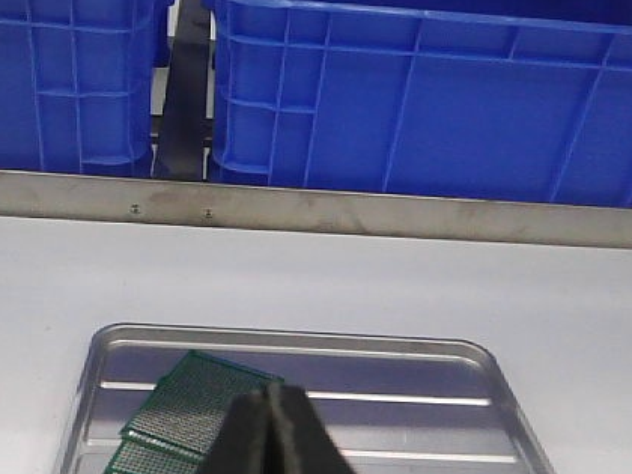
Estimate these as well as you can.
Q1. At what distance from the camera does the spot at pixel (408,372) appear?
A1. 44.4 cm.

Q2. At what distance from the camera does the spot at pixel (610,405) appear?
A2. 44.7 cm.

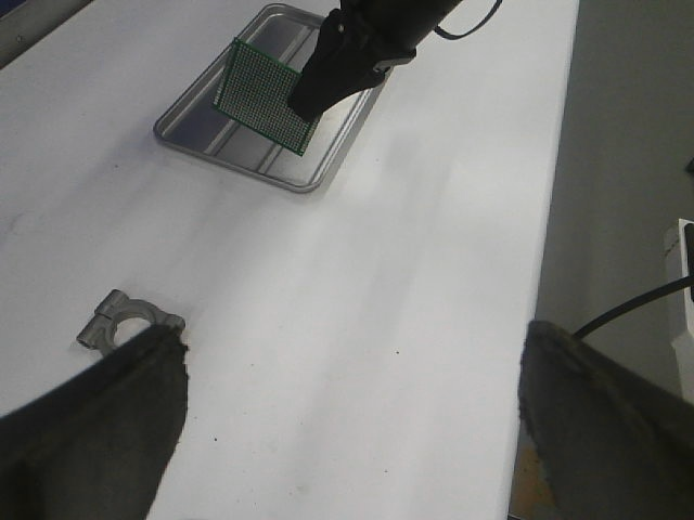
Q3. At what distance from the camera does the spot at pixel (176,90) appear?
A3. 47.8 cm.

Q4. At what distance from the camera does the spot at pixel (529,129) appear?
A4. 50.8 cm.

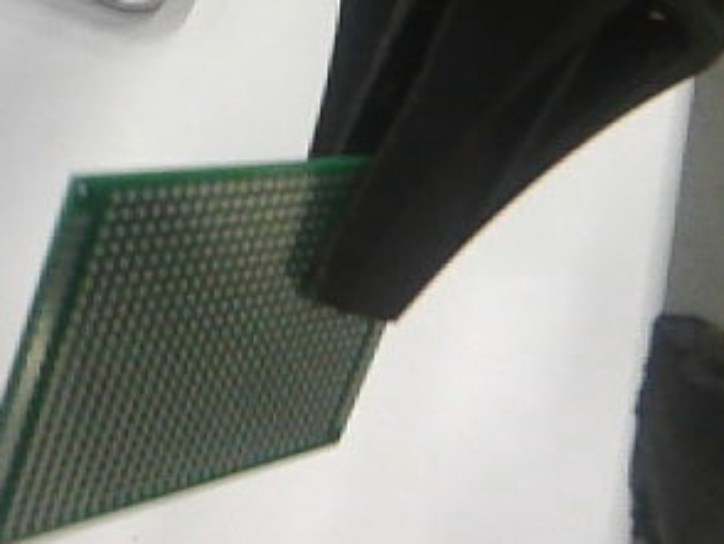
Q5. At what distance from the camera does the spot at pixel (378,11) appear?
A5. 19.0 cm.

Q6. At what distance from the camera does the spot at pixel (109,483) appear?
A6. 17.7 cm.

